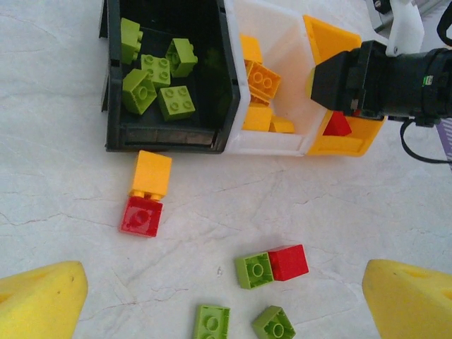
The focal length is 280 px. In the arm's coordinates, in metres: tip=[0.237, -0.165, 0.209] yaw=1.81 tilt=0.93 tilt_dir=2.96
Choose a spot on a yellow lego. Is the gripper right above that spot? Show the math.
Yellow lego: at (150, 174)
Where the gripper would land: (121, 276)
Offset right in the picture ≈ 0.009 m
Offset up in the picture ≈ 0.089 m
Picture right, in the arm's axes = (cos(yaw), sin(yaw)) = (cos(1.81), sin(1.81)) = (-0.237, 0.972)
Picture up, in the arm's axes = (-sin(yaw), cos(yaw)) = (-0.972, -0.237)
Move = offset right × picture right + offset up × picture up = 0.009 × (-0.237, 0.972) + 0.089 × (-0.972, -0.237) = (-0.089, -0.012) m
Target = tip + move = (0.237, -0.165) + (-0.089, -0.012) = (0.148, -0.177) m
Distance to move = √((-0.089)² + (-0.012)²) = 0.090 m
Lined up (within 0.02 m)? 0.090 ≥ 0.02, so no
